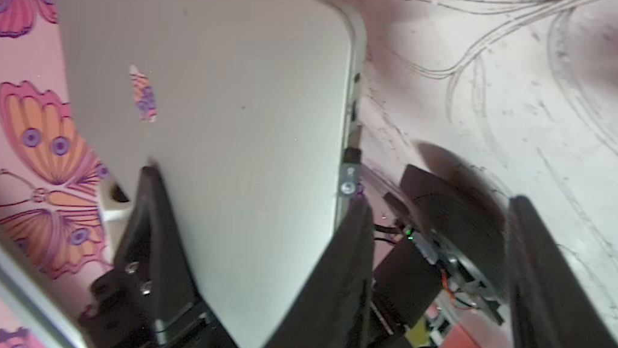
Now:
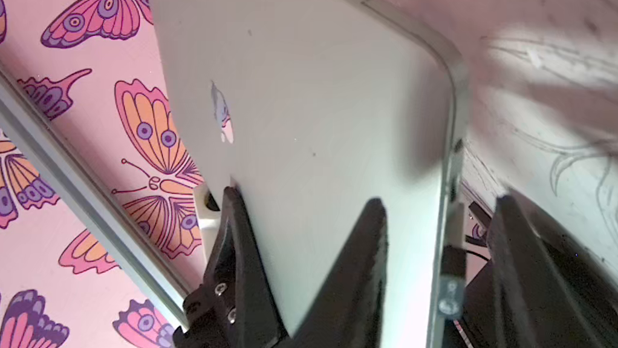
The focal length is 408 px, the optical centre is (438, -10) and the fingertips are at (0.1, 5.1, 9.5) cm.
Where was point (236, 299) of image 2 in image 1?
[151, 271]
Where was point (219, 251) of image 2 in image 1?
[132, 233]
